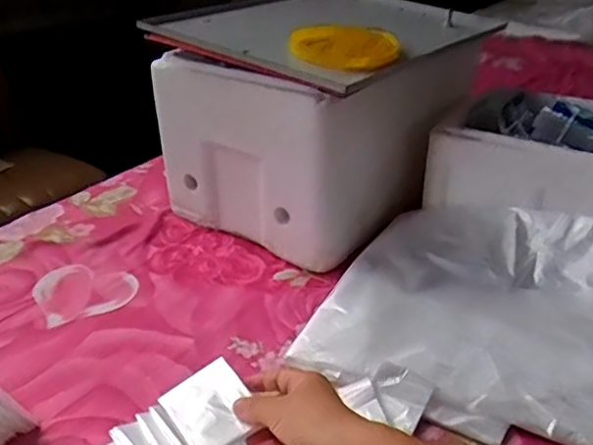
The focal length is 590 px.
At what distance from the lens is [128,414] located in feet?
1.775

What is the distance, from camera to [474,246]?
0.706 meters

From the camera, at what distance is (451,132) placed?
0.735 m

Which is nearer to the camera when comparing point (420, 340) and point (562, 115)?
point (420, 340)

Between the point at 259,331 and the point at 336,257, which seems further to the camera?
the point at 336,257

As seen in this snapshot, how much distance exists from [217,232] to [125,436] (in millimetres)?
371

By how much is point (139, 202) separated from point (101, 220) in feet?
0.219

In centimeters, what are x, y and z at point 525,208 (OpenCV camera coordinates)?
(27.6, -1.7, 71.0)

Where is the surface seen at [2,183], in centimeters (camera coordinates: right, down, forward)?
(-68.5, -9.0, 137.3)

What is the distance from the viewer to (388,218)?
2.517ft

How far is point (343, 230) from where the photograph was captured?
2.393ft

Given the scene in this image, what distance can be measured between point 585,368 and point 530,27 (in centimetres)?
152.7

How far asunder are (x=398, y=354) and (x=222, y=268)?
266mm

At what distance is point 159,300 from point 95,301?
73 millimetres

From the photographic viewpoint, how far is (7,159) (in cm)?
148.6

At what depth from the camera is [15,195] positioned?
131.3 cm

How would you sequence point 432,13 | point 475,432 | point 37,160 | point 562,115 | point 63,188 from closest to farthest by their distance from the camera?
1. point 475,432
2. point 562,115
3. point 432,13
4. point 63,188
5. point 37,160

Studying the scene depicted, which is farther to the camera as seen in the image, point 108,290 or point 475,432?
point 108,290

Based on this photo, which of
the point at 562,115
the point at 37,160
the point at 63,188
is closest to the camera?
the point at 562,115

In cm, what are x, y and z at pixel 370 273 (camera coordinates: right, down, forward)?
(8.8, 6.0, 69.3)

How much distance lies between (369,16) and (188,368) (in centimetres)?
64.7

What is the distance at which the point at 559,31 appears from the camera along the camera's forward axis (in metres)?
1.768

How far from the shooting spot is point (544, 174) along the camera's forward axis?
2.239ft
